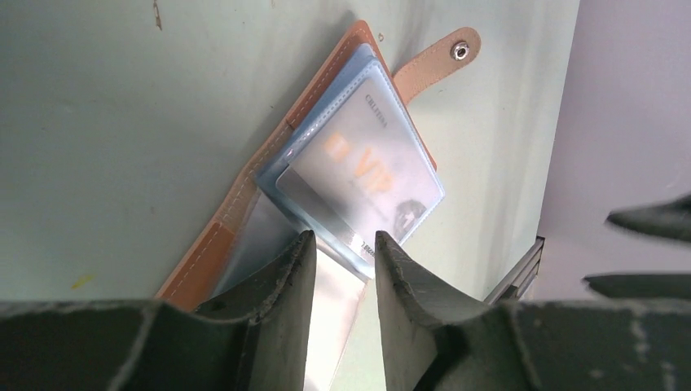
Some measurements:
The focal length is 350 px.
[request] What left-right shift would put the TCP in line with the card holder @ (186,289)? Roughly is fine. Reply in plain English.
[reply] The lateral shift required before the jaws line up with the card holder @ (186,289) is 5 cm left.
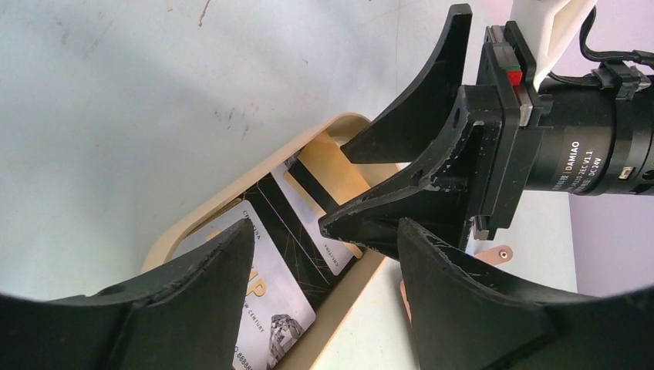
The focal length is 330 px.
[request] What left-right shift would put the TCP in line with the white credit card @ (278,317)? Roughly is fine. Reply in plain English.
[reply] The lateral shift required before the jaws line up with the white credit card @ (278,317) is 3 cm left.
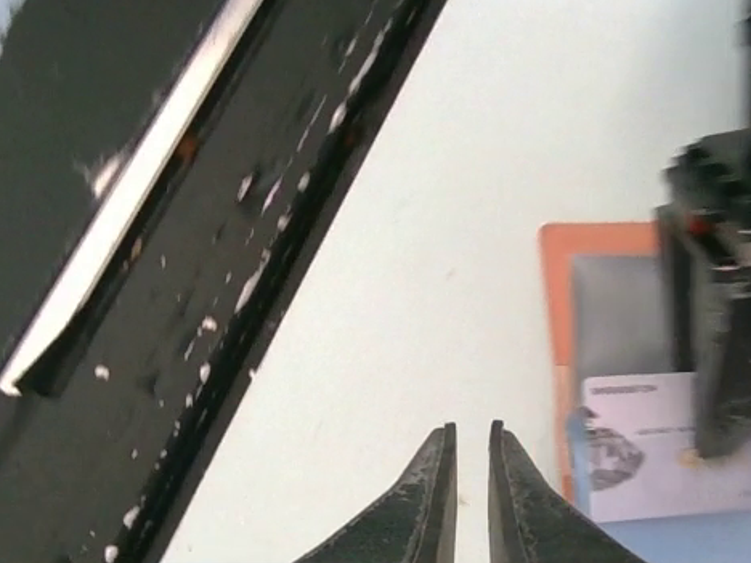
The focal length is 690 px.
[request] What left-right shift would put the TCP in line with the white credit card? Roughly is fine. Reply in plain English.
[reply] The lateral shift required before the jaws line up with the white credit card is 7 cm right.
